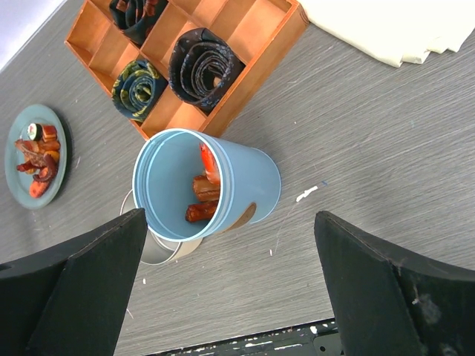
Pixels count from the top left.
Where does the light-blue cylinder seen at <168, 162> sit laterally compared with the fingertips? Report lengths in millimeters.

Close to 68 millimeters left.

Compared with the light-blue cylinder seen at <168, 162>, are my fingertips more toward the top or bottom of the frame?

The fingertips are closer to the bottom edge than the light-blue cylinder seen at <168, 162>.

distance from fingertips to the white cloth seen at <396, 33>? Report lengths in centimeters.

Distance is 29.4 centimeters.

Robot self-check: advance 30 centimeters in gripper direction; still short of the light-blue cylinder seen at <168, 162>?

nope

